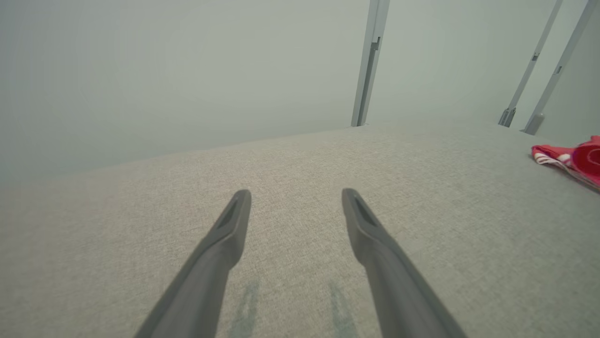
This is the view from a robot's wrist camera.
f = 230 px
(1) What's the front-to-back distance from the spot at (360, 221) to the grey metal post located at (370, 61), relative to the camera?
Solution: about 612 mm
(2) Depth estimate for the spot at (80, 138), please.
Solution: about 488 mm
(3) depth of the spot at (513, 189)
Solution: about 234 mm
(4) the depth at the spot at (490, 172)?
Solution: about 263 mm
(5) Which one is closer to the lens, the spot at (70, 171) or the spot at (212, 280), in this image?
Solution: the spot at (212, 280)
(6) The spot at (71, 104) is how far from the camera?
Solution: about 451 mm
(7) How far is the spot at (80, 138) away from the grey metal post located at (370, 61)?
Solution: about 777 mm
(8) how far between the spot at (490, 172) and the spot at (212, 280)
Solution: about 319 mm
